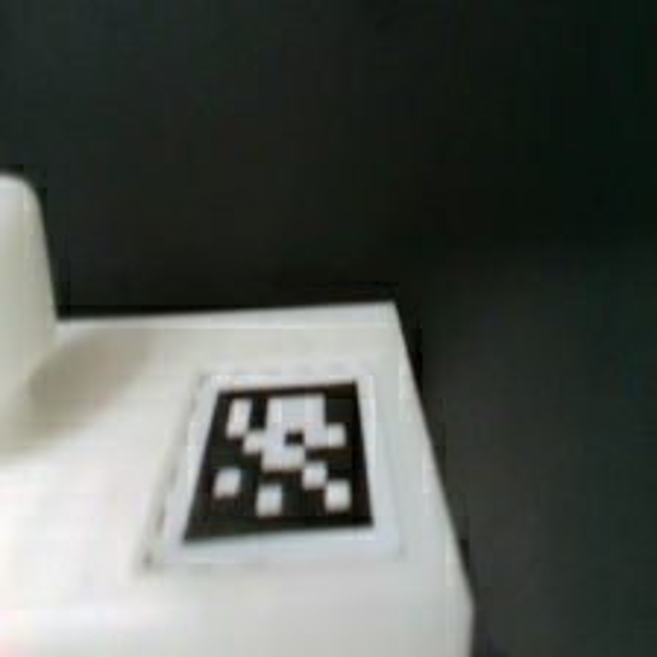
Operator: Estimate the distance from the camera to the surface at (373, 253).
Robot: It's roughly 89 mm from the lens.
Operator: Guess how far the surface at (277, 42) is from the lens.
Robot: Close to 81 mm.
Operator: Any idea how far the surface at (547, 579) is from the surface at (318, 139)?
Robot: It comes to 74 mm.
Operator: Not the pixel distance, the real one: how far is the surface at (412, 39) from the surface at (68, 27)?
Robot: Around 59 mm, point to point.
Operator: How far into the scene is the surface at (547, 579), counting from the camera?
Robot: Close to 104 mm.
